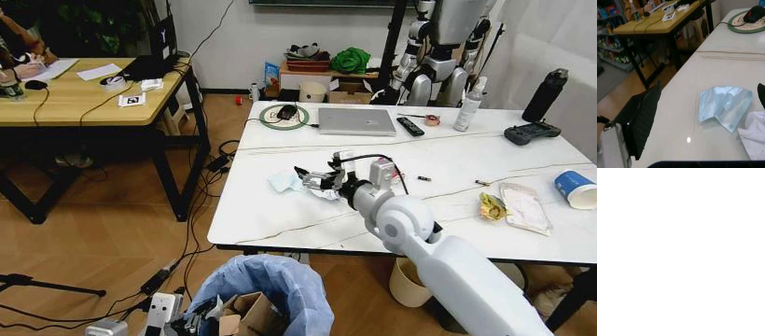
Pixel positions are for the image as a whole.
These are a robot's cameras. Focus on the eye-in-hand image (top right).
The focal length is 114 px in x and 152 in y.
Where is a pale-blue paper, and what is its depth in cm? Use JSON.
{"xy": [724, 105], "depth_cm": 28.5}
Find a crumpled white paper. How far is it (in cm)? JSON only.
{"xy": [761, 140], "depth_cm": 21.9}
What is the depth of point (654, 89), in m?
0.105
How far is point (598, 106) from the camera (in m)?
1.868
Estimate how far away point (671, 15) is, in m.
1.044
